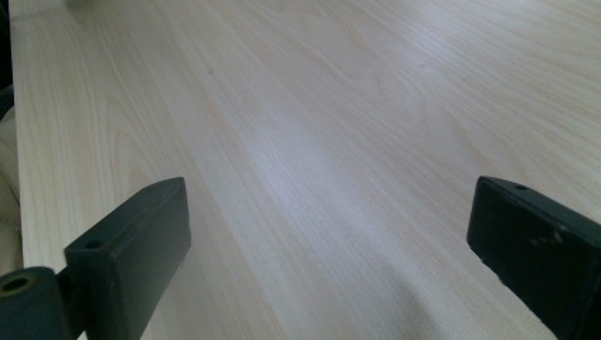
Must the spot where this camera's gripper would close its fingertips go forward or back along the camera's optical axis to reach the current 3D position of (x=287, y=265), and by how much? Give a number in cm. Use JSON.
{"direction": "forward", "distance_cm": 4.0}

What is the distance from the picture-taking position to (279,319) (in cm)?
13.9

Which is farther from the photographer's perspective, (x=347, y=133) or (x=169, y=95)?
(x=169, y=95)

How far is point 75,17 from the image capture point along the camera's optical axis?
320 mm

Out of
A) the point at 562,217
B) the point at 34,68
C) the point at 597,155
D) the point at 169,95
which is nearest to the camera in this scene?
the point at 562,217

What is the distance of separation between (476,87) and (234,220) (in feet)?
0.58

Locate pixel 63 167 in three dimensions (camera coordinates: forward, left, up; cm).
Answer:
(20.4, 15.8, 0.1)

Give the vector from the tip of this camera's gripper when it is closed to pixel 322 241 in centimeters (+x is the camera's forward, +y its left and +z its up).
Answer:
(4.5, -0.3, -3.0)

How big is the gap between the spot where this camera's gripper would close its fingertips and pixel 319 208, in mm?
57

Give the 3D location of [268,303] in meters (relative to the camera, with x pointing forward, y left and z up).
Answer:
(0.143, 0.015, -0.063)

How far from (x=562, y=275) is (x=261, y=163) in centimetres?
14.8

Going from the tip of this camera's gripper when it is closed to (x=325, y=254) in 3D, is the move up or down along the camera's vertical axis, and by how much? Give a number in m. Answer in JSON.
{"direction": "down", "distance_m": 0.036}

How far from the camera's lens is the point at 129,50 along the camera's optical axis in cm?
27.4

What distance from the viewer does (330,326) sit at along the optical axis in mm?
135

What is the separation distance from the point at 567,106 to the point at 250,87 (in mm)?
206

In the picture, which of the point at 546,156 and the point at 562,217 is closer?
the point at 562,217

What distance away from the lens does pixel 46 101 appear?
0.25m

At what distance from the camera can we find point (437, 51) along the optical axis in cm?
22.8

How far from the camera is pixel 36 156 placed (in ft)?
0.70

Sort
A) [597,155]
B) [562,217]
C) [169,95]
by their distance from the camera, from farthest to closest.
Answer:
[169,95], [597,155], [562,217]

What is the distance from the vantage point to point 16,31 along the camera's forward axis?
316 mm

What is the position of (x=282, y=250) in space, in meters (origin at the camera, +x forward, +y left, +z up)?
(0.157, 0.009, -0.041)

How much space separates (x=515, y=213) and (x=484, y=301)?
0.249 ft

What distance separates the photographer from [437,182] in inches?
6.64

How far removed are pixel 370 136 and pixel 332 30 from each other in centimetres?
11.7

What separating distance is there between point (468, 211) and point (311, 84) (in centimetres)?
13.2

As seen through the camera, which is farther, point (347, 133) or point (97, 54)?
point (97, 54)
